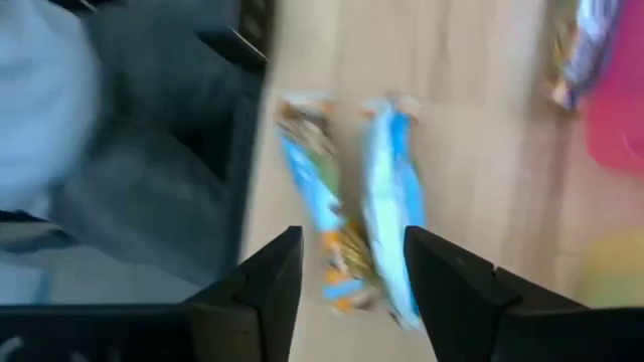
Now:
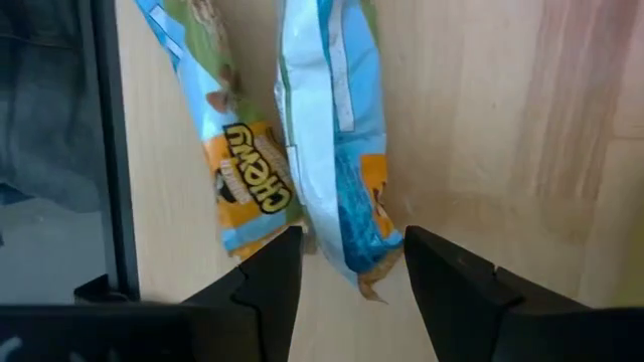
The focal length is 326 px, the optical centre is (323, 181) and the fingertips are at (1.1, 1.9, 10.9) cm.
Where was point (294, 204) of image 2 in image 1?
[372, 275]
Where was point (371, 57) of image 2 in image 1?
[419, 194]
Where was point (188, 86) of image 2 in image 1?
[315, 201]
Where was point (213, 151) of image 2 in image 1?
[329, 238]
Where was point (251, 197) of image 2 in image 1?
[347, 267]
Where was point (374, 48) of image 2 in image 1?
[420, 188]
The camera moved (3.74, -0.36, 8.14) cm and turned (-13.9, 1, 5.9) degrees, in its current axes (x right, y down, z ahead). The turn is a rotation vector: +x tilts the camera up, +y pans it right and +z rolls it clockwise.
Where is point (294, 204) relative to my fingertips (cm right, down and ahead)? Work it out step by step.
In image 1: (372, 275)
Lens distortion: small
With the camera's turn undone = (372, 275) rotated by (13.9, -1, -5.9) degrees = (370, 188)
Disparity in x = 370 − 294 = 76 px
Pixels from centre = 370 − 323 = 47 px
Depth = (focal length × move right − pixels from centre × move ahead) ÷ disparity = (326 × 3.74 − 47 × 8.14) ÷ 76 = (1219.24 − 382.58) ÷ 76 = 836.66 ÷ 76 = 11.0 cm
Right of the camera = (x − centre x) × depth ÷ focal length = (294 − 323) × 11.0 ÷ 326 = -1.0 cm
Down from the camera = (y − centre y) × depth ÷ focal length = (204 − 181) × 11.0 ÷ 326 = 0.8 cm
Offset = (right, down, depth) − fingertips = (-1.0, 0.8, 11.0) − (1.1, 1.9, 10.9) = (-2.1, -1.1, 0.1) cm
Between the fingers? maybe
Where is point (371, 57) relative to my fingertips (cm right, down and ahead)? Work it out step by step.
In image 1: (419, 194)
Lens distortion: small
With the camera's turn undone = (419, 194) rotated by (13.9, -1, -5.9) degrees = (412, 104)
Disparity in y = 104 − 57 = 47 px
Pixels from centre = 104 − 181 = -77 px
Depth = (focal length × move down − pixels from centre × move ahead) ÷ disparity = (326 × (-0.36) − (-77) × 8.14) ÷ 47 = (-117.36 − (-626.78)) ÷ 47 = 509.42 ÷ 47 = 10.8 cm
Right of the camera = (x − centre x) × depth ÷ focal length = (371 − 323) × 10.8 ÷ 326 = 1.6 cm
Down from the camera = (y − centre y) × depth ÷ focal length = (57 − 181) × 10.8 ÷ 326 = -4.1 cm
Offset = (right, down, depth) − fingertips = (1.6, -4.1, 10.8) − (1.1, 1.9, 10.9) = (0.5, -6.0, -0.1) cm
Between the fingers? no
